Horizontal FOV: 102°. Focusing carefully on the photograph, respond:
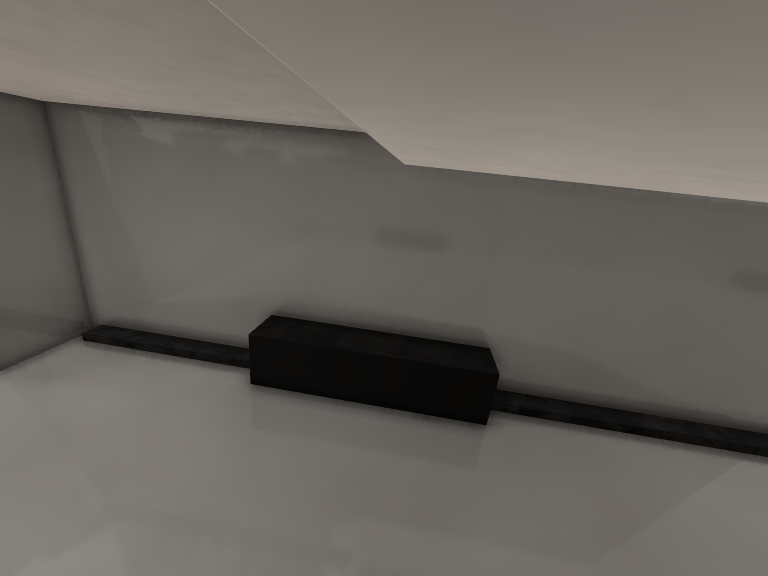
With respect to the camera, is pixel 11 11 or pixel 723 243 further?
pixel 723 243

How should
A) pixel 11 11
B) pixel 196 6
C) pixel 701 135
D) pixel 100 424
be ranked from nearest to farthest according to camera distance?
pixel 701 135 < pixel 196 6 < pixel 11 11 < pixel 100 424

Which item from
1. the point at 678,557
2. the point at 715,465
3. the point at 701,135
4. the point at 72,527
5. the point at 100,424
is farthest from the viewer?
the point at 715,465

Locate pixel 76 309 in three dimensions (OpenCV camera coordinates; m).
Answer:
(-0.744, 0.052, 0.761)

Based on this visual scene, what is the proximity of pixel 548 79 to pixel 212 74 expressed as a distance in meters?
0.34

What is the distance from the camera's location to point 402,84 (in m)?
0.09

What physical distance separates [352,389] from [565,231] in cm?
51.6

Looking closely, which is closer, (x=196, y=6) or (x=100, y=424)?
(x=196, y=6)

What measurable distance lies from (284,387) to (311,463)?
198mm

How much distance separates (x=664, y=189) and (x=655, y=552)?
0.50m

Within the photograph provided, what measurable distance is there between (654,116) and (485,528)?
0.52 metres

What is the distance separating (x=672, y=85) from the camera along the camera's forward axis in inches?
2.77

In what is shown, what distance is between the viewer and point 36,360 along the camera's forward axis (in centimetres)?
67.4

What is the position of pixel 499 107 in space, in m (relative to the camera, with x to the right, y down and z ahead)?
(0.038, -0.060, 0.105)

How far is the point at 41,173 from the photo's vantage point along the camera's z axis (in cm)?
65.4

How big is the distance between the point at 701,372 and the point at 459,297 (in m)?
0.51

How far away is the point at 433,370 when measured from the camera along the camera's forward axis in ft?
1.99

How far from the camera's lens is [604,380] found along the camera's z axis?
67.4 cm

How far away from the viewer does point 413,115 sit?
0.13 meters

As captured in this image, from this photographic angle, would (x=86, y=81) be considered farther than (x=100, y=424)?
No

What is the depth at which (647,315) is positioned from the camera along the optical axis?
62.0 centimetres

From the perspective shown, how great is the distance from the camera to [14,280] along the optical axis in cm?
63.5

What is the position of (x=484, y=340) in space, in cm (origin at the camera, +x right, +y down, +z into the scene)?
(21.8, 11.4, 68.1)
